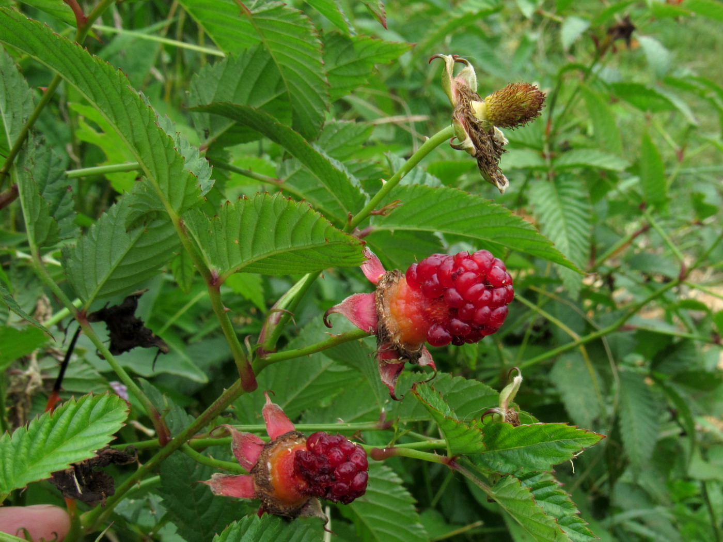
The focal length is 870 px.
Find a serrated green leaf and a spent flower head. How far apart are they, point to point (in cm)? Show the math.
Serrated green leaf: pixel (466, 220), depth ~ 18.3 cm
Spent flower head: pixel (486, 115), depth ~ 16.9 cm
Offset in the image plane ~ 2.0 cm
Depth offset = 18.3 - 16.9 = 1.4 cm
Distance = sqrt(offset in the image plane**2 + depth offset**2) = sqrt(2.0**2 + 1.4**2) = 2.4 cm
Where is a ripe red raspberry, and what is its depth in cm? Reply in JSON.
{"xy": [446, 299], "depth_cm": 15.6}
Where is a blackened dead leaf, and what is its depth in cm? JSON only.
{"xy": [91, 476], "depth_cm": 17.9}
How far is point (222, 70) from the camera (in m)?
0.20
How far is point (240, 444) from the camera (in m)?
0.17
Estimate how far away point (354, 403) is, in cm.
22.1
